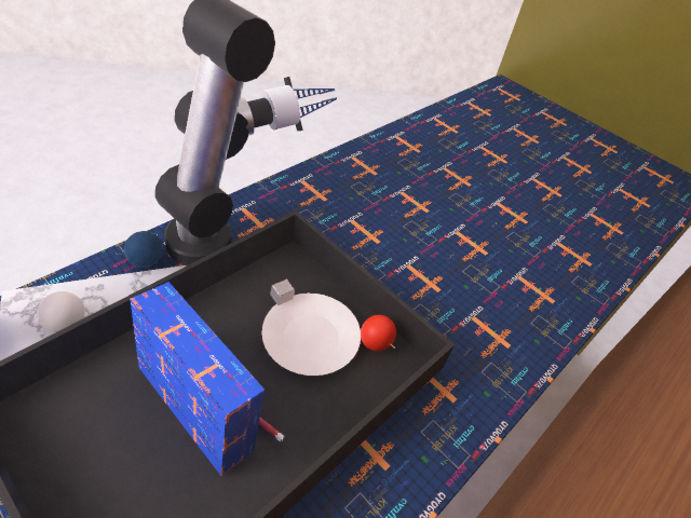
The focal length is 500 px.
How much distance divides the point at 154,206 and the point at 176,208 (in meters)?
1.501

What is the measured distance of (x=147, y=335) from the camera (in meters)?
0.688

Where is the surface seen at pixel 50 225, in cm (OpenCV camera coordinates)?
(-123.2, -14.2, 210.0)

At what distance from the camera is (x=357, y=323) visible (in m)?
0.886

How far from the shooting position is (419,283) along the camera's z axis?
100.0cm

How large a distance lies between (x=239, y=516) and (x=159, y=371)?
225mm

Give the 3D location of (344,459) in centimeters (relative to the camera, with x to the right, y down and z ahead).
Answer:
(-0.1, 29.5, 74.2)

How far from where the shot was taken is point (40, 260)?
1.968 meters

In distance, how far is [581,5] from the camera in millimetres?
1428

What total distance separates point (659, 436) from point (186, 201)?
73.4 cm

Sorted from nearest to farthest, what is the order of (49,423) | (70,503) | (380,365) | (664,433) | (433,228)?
(664,433), (70,503), (49,423), (380,365), (433,228)

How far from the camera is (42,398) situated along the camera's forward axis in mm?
742

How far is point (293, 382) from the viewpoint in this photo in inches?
32.00

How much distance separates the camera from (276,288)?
87.4 centimetres

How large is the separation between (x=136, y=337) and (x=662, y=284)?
7.868ft

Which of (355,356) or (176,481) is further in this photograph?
(355,356)

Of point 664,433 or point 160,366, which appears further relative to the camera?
point 160,366
